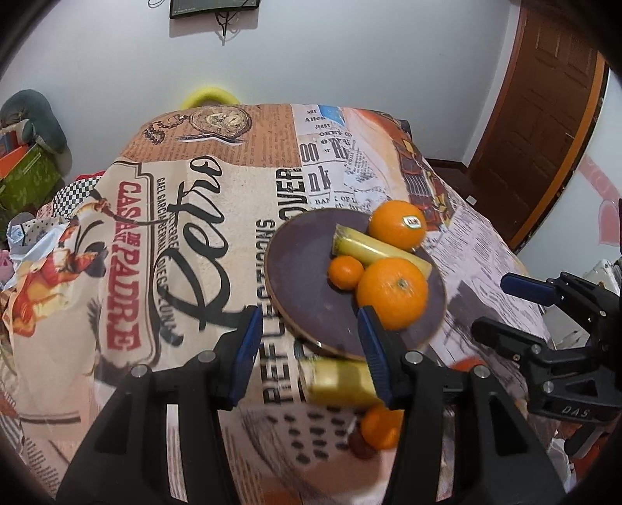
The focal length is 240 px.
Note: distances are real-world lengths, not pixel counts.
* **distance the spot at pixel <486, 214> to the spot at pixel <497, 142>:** 65.8 centimeters
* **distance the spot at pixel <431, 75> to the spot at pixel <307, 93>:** 87.5 centimeters
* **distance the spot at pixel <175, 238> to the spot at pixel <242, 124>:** 29.8 centimeters
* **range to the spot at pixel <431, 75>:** 111.0 centimeters
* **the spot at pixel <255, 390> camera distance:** 16.0 centimeters
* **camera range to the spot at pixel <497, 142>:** 138.6 centimeters
